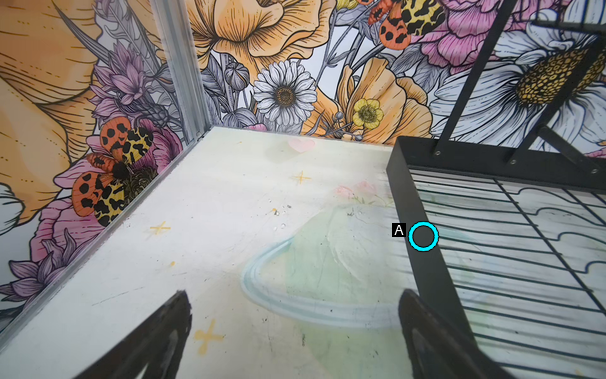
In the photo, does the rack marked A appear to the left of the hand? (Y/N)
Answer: N
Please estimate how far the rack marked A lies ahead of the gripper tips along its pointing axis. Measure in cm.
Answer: 8.6
